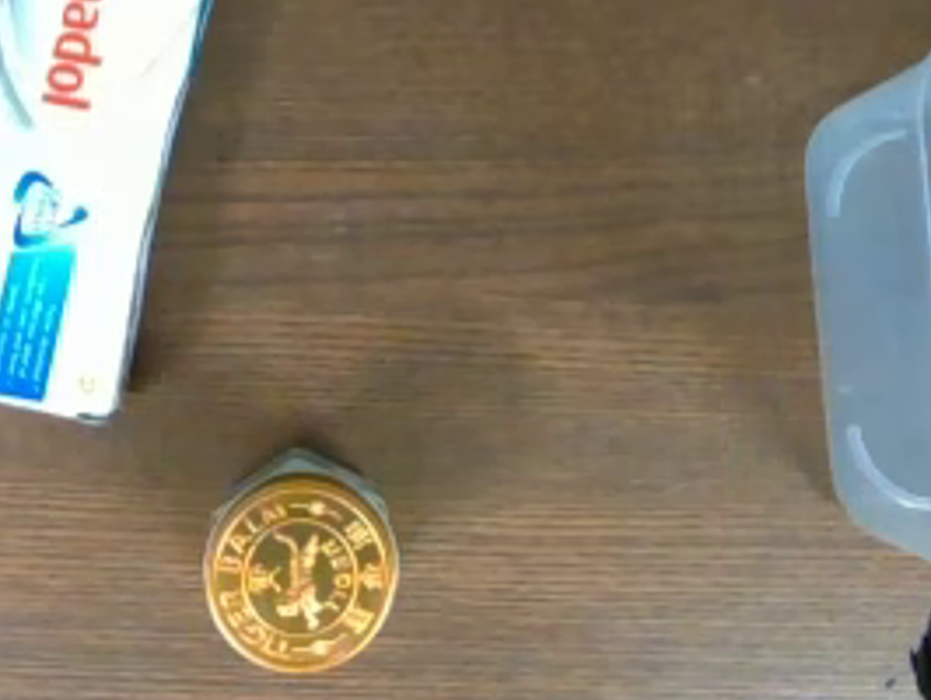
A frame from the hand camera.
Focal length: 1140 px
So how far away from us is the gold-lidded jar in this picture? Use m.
0.23 m
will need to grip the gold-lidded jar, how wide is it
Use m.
0.04 m
